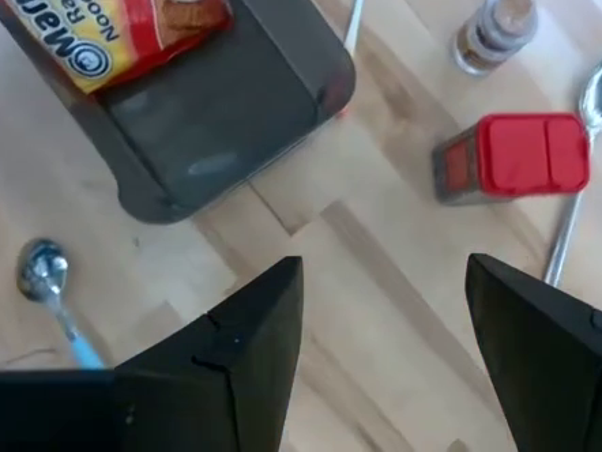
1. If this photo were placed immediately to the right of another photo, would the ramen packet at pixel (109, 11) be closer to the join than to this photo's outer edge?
Yes
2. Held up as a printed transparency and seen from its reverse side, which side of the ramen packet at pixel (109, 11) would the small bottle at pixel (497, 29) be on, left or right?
Left
